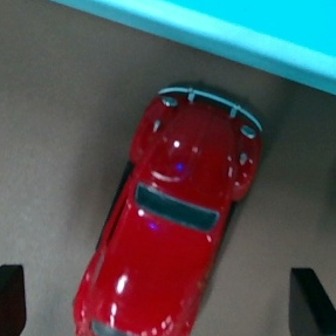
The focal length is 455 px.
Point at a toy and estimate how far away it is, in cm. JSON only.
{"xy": [171, 258], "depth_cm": 15.8}
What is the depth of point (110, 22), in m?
0.185
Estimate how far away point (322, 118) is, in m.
0.187
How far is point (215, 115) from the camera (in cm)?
17.1
